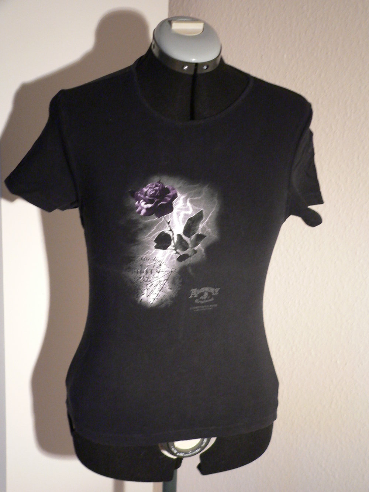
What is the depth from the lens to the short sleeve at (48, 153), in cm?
131.3
